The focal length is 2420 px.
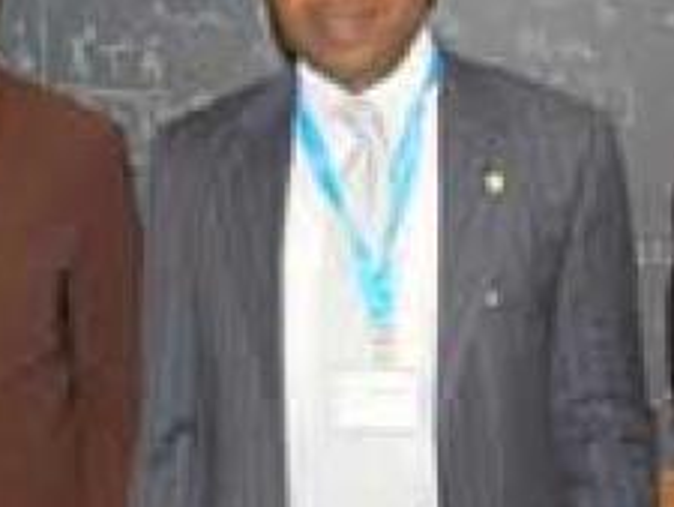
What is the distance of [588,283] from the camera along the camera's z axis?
8.96ft

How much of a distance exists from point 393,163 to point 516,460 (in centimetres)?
36

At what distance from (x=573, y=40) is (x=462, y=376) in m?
1.06

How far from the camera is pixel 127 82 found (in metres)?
3.67

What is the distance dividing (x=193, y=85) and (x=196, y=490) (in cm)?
102

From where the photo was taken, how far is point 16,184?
9.70 ft

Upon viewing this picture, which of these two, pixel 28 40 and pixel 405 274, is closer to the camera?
pixel 405 274

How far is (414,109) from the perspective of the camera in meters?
2.78

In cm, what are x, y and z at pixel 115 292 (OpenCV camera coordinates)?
(-27, 5, 299)

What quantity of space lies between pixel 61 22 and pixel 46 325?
0.84m

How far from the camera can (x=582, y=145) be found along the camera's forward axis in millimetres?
2753

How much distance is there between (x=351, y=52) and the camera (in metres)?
2.73

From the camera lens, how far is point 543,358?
2.73 meters

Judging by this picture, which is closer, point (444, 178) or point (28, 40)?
point (444, 178)

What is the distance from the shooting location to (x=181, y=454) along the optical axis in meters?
2.79

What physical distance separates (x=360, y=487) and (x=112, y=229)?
1.68ft

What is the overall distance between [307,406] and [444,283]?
21cm

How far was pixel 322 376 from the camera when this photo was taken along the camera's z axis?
2.73 m

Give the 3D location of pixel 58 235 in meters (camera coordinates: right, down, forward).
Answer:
(-0.34, -0.02, 2.95)

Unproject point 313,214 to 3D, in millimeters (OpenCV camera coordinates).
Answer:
(-28, -44, 2771)
